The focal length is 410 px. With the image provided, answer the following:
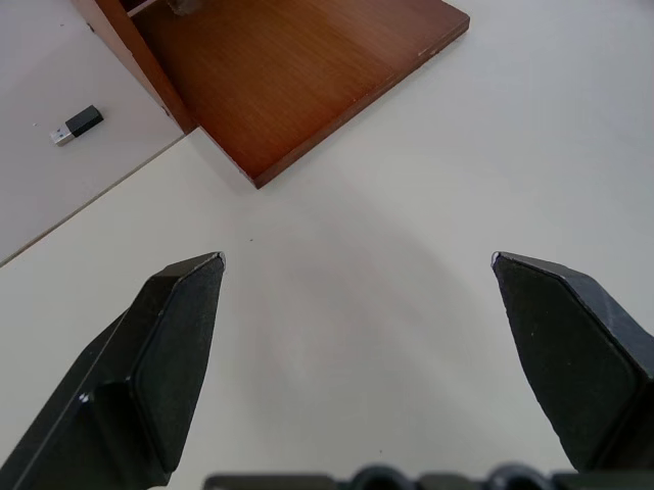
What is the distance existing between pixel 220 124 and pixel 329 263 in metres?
0.113

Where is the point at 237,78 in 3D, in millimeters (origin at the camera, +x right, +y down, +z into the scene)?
(-57, -109, 258)

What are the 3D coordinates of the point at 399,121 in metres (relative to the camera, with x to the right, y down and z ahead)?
(0.042, -0.073, 0.236)

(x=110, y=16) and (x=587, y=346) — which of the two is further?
(x=110, y=16)

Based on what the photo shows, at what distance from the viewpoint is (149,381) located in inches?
2.47

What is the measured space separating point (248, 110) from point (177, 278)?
0.625 ft

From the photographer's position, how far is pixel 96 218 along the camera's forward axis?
24.0 cm

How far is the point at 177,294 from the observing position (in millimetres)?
74

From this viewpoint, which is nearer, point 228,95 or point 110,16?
point 110,16

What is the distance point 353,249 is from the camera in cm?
20.2

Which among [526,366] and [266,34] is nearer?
[526,366]

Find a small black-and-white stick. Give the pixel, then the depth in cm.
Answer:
(77, 125), 26.8 cm

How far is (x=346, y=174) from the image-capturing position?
8.89 inches

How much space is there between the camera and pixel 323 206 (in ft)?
0.717

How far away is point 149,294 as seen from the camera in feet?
0.239

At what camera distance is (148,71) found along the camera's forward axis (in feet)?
0.689

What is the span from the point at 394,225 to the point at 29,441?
17.2cm
